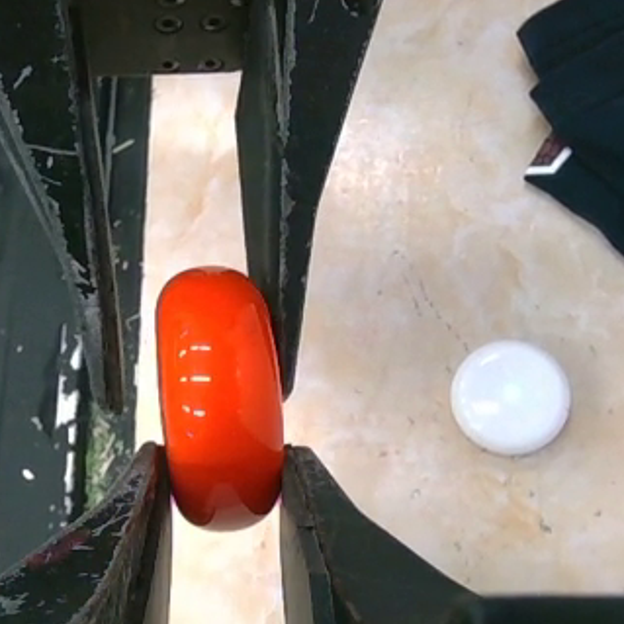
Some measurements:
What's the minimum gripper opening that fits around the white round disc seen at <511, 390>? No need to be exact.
5 centimetres
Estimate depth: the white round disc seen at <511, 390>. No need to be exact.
32 centimetres
